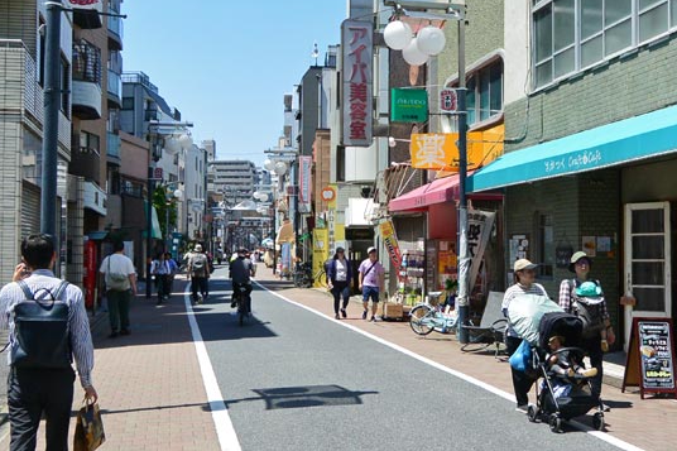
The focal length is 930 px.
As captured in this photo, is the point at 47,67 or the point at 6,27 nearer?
the point at 47,67

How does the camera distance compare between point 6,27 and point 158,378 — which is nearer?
point 158,378

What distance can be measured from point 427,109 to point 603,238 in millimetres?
9859

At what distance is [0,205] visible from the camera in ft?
57.5

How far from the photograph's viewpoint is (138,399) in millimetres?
11466

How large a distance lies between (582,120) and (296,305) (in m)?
16.5

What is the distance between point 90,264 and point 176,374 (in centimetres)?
1494

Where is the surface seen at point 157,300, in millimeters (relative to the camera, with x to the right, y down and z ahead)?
(-6284, 2580, 33025)

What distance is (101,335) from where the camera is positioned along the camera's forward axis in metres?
20.3

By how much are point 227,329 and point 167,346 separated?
3413 millimetres

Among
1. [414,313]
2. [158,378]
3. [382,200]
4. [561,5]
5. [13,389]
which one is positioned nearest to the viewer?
[13,389]

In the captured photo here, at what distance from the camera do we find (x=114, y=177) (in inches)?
2039

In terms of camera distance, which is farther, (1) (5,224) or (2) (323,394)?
(1) (5,224)

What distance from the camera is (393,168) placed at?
100 ft

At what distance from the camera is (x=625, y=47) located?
13.9m

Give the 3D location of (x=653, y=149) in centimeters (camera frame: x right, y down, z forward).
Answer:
(355, -85, 1023)

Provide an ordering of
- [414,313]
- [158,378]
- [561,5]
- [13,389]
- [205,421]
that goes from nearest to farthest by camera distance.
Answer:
1. [13,389]
2. [205,421]
3. [158,378]
4. [561,5]
5. [414,313]

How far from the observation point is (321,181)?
52.3 meters

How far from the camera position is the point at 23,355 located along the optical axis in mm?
6163

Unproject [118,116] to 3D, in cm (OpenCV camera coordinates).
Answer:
(-1344, -668, 5774)

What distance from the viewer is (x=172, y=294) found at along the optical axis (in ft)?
126

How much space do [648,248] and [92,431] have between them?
10.1 m

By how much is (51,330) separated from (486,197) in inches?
612
